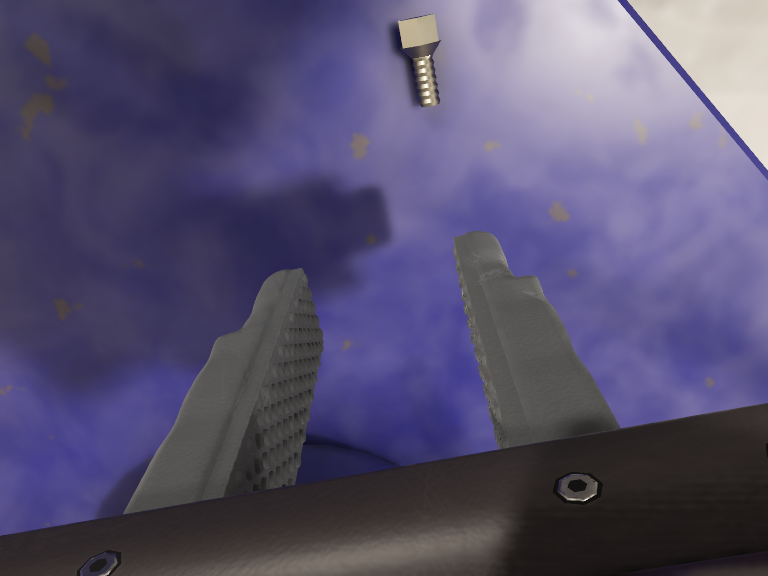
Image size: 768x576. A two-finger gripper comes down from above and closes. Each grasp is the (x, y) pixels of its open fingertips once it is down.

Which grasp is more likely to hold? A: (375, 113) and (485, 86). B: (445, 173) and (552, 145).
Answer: A

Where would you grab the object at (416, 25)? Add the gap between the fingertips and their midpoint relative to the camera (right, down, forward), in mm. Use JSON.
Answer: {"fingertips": [[378, 73], [473, 46]], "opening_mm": 35, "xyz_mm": [15, -82, 241]}

